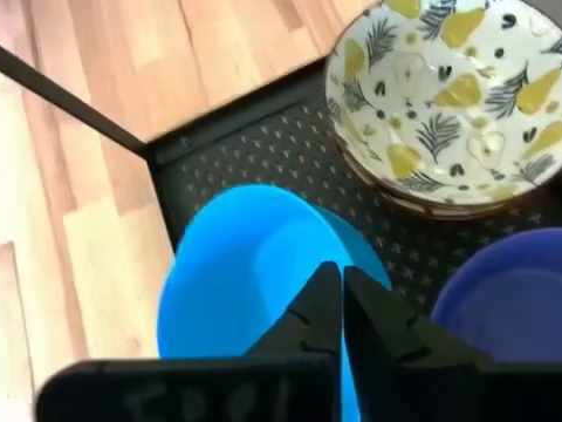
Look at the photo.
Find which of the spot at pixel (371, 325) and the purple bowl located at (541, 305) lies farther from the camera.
Of the spot at pixel (371, 325) and the purple bowl located at (541, 305), the more distant from the viewpoint is the purple bowl located at (541, 305).
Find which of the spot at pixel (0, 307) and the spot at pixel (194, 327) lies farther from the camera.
Of the spot at pixel (0, 307) and the spot at pixel (194, 327), the more distant from the viewpoint is the spot at pixel (0, 307).
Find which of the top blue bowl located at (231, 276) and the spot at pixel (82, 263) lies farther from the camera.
Of the top blue bowl located at (231, 276) and the spot at pixel (82, 263), the more distant from the viewpoint is the spot at pixel (82, 263).
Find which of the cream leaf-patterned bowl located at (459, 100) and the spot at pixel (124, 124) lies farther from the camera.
Of the cream leaf-patterned bowl located at (459, 100) and the spot at pixel (124, 124), the more distant from the viewpoint is the spot at pixel (124, 124).
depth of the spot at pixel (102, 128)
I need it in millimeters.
Along the camera's viewing axis, the spot at pixel (102, 128) is 230 mm out.
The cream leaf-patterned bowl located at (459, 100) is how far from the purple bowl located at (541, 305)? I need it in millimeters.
From the purple bowl located at (541, 305) to the cream leaf-patterned bowl located at (459, 100) it is 121 mm.
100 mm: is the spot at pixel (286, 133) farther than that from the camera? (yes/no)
Yes
